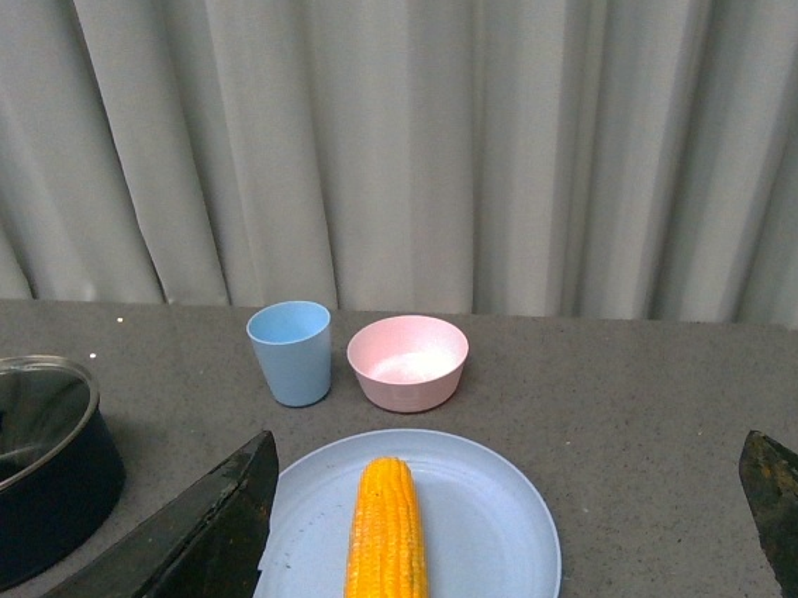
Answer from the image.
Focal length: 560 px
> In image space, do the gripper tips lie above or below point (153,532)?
The gripper tips appear above point (153,532) in the photo.
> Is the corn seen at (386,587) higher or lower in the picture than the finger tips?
In the picture, the corn seen at (386,587) appears lower than the finger tips.
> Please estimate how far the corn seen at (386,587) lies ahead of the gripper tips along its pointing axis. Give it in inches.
Still 5.0 in.
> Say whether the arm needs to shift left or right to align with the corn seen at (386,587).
Left, I think.
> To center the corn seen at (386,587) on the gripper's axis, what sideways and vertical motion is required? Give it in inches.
Shift 1.8 in left and 9.0 in down.
